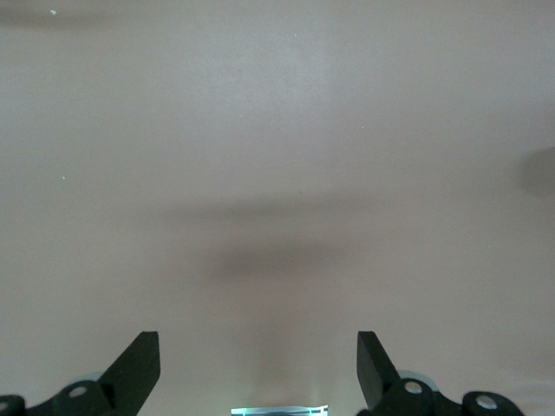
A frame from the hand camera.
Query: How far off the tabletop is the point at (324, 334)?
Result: Its height is 0 centimetres.
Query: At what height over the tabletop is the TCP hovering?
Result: The drop is 41 centimetres.
